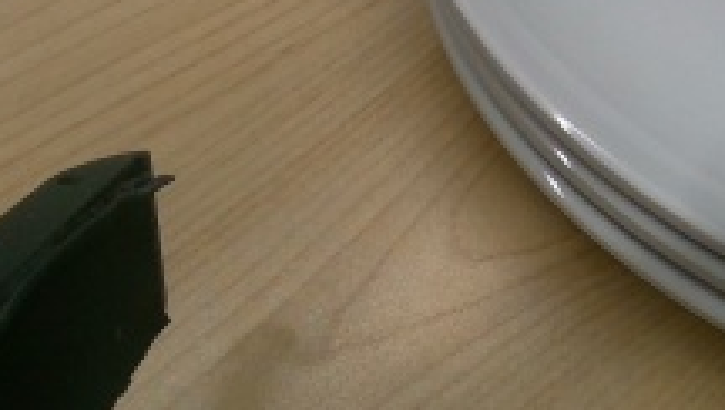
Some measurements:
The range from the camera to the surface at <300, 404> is 121 mm.
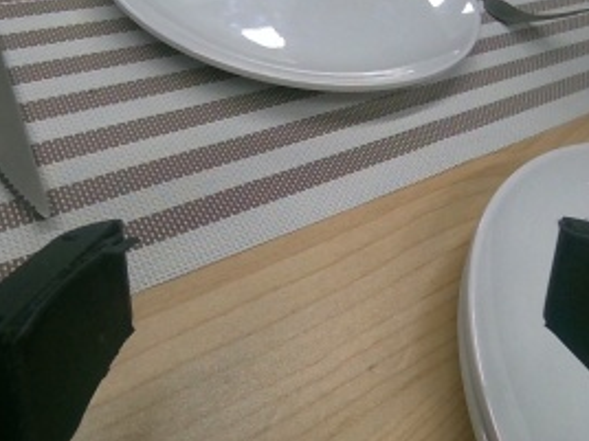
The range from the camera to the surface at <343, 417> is 134 mm.
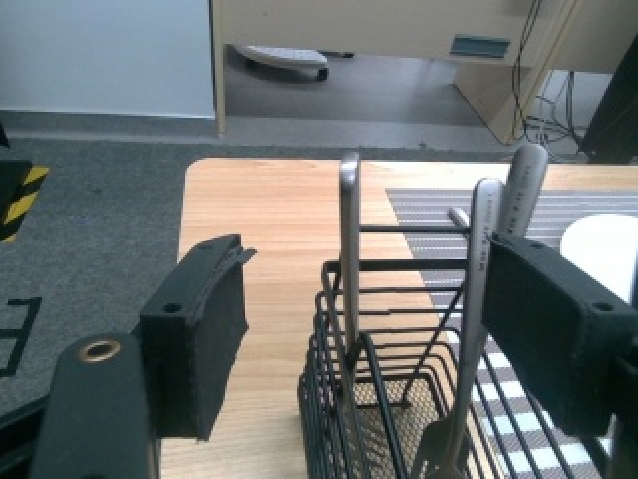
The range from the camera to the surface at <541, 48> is 1526 mm.
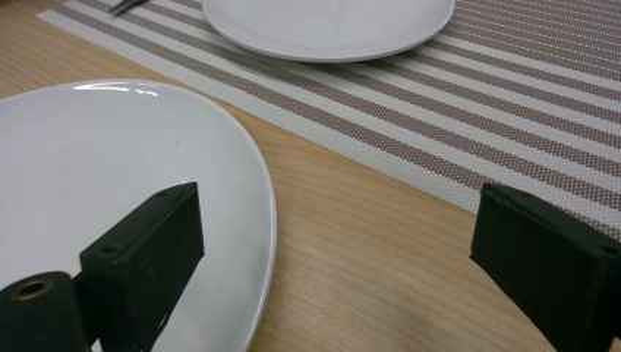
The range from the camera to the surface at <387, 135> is 185 mm.
